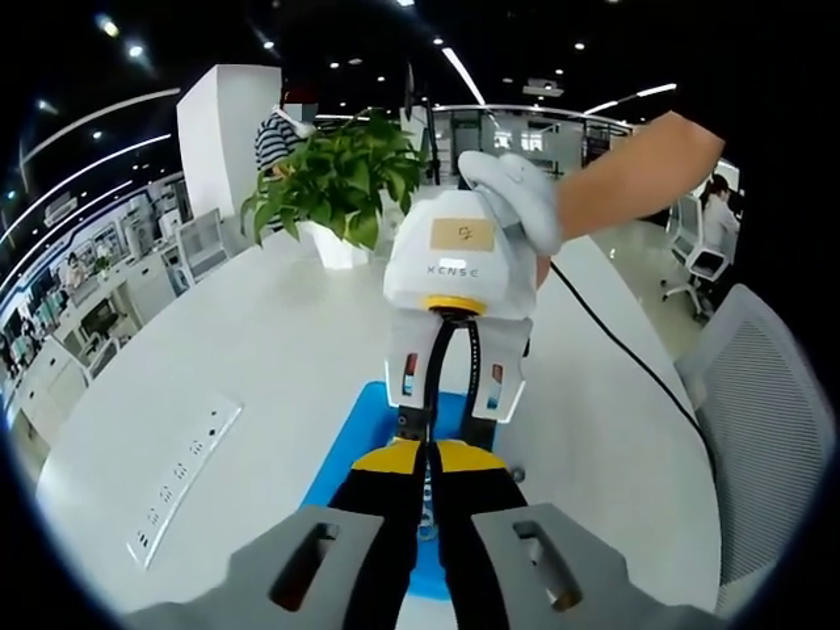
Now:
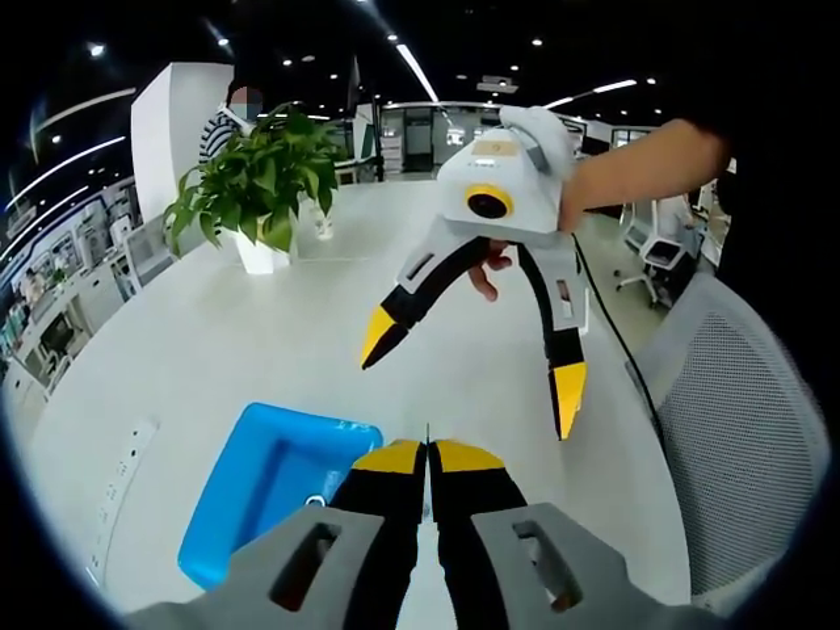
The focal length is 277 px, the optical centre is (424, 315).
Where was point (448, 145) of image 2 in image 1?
[496, 147]
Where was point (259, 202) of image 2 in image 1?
[344, 201]
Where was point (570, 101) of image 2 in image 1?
[614, 105]
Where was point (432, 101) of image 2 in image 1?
[479, 104]
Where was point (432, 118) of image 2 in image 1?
[480, 121]
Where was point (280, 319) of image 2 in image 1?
[369, 311]
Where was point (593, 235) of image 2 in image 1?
[641, 245]
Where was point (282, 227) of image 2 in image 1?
[370, 225]
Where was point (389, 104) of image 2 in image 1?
[436, 106]
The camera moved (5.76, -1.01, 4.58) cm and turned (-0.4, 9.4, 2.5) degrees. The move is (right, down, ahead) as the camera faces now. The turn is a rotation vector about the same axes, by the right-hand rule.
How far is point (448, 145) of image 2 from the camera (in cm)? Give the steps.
In image 1: (496, 147)
Lens distortion: too large to triangulate
Depth by eye: about 501.9 cm
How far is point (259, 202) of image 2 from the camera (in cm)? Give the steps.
In image 1: (344, 201)
Lens distortion: too large to triangulate
Depth by eye: about 39.3 cm
